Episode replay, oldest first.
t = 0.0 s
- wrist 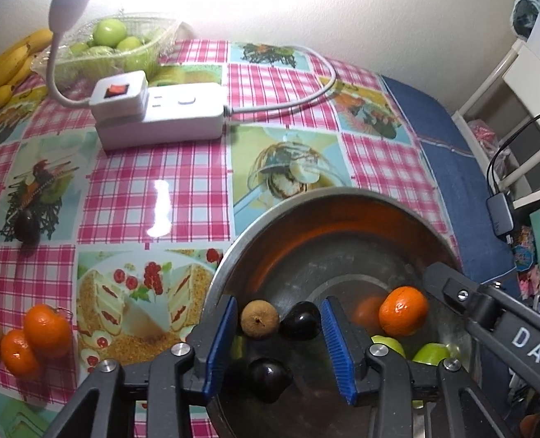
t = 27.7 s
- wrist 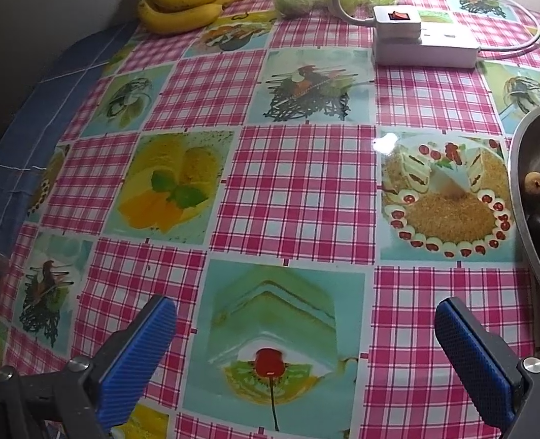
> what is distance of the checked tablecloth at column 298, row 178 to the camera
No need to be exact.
24 centimetres
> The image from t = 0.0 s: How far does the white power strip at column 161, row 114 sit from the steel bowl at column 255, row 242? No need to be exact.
13 centimetres
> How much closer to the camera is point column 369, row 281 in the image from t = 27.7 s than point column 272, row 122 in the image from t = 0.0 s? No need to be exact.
4 centimetres
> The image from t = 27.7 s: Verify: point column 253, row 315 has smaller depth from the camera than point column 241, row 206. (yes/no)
yes
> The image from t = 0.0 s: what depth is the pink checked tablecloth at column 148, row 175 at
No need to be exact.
18 centimetres
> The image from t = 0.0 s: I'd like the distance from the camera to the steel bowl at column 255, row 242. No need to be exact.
15 centimetres
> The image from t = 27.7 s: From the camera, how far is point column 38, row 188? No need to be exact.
33 centimetres
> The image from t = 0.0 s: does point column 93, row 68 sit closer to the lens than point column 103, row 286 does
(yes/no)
no
